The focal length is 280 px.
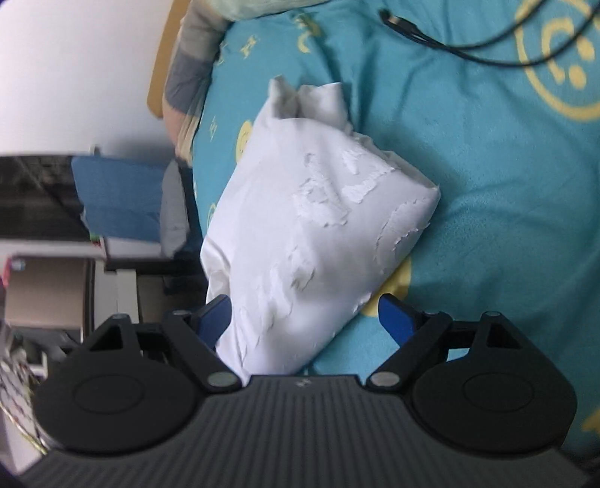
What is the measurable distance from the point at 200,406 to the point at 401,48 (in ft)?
0.76

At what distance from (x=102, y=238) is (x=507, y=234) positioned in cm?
203.2

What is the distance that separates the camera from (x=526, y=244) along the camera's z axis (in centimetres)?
9.8

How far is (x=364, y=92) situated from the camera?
188 millimetres

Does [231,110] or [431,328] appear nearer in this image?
[431,328]

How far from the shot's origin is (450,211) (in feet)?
0.44

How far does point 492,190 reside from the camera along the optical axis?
11.5 cm

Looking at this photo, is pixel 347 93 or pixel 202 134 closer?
pixel 347 93

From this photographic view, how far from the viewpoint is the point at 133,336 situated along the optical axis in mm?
67

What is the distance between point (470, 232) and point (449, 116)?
0.07 m

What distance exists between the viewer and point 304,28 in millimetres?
256

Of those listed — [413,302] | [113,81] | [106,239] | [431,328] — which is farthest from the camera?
[106,239]

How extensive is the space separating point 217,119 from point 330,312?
19.18 inches

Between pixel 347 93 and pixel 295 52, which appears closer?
pixel 347 93

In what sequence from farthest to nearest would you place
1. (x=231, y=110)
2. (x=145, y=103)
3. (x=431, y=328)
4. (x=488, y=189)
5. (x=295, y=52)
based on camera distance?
1. (x=145, y=103)
2. (x=231, y=110)
3. (x=295, y=52)
4. (x=488, y=189)
5. (x=431, y=328)

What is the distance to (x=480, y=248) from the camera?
0.12m

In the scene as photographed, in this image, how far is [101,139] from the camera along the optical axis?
1005 mm

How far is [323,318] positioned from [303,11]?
1.133 ft

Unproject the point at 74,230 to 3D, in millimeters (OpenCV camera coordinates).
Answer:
(-1611, -13, 1450)

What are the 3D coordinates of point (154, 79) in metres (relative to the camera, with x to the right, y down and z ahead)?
(-0.571, -0.584, 0.828)

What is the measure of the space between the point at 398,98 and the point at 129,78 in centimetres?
117.3

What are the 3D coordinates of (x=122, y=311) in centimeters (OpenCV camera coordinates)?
(-56.9, 24.6, 70.7)

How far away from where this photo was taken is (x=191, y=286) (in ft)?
4.98
